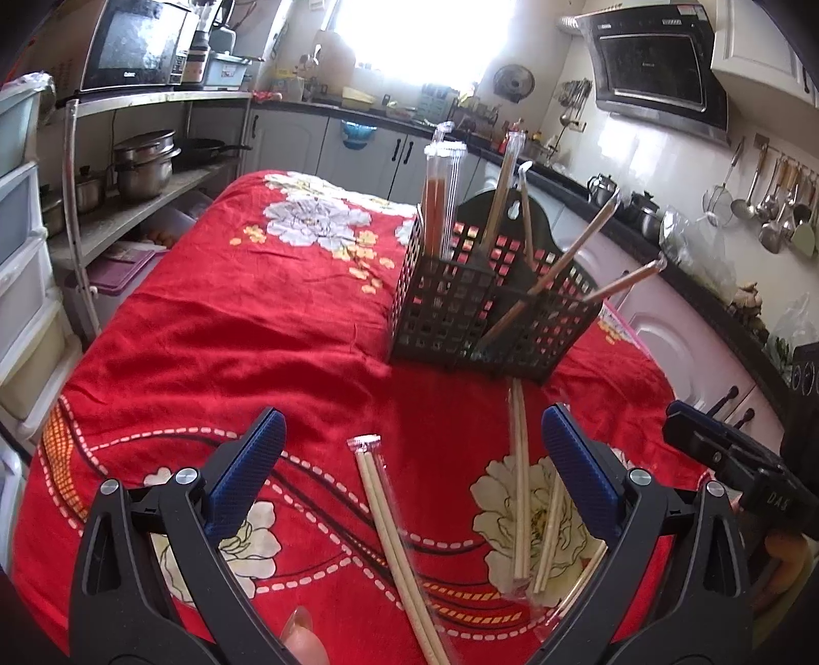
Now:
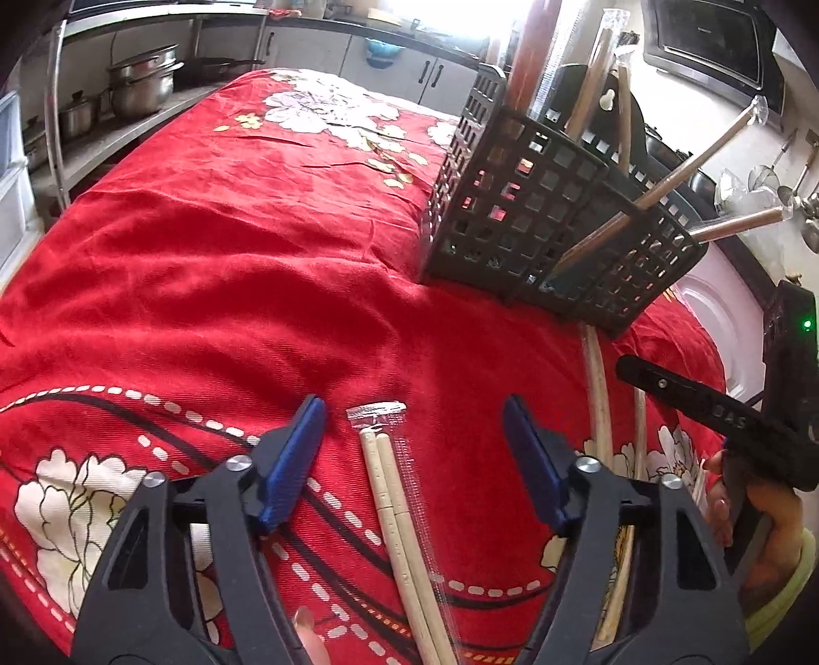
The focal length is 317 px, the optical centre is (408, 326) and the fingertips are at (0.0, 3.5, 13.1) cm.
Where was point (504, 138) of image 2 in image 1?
[427, 273]
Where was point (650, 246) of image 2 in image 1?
[548, 317]
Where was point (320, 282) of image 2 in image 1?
[326, 369]
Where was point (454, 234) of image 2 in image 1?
[406, 332]
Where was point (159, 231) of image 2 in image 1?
[213, 333]
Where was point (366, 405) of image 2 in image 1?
[357, 437]
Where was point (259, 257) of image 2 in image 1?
[286, 353]
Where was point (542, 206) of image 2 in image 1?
[459, 308]
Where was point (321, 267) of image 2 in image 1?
[325, 359]
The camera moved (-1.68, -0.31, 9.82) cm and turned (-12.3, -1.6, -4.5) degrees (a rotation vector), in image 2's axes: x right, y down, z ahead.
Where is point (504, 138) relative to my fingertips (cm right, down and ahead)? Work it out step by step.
Same point in image 1: (427, 273)
Lens distortion: too large to triangulate
Estimated depth ≈ 11.4 cm
Right of the camera ≈ 4.1 cm
Down from the camera ≈ -8.0 cm
Offset = (right, down, depth) − fingertips = (4.1, -8.0, 11.4) − (0.0, 3.5, 13.1) = (4.1, -11.5, -1.7) cm
Between the fingers? no
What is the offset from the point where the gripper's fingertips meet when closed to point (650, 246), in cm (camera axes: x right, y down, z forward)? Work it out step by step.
Same point in image 1: (548, 317)
Lens distortion: too large to triangulate
Estimated depth ≈ 14.9 cm
Right of the camera ≈ 15.0 cm
Down from the camera ≈ -4.9 cm
Offset = (right, down, depth) − fingertips = (15.0, -4.9, 14.9) − (0.0, 3.5, 13.1) = (15.0, -8.4, 1.8) cm
Between the fingers? no
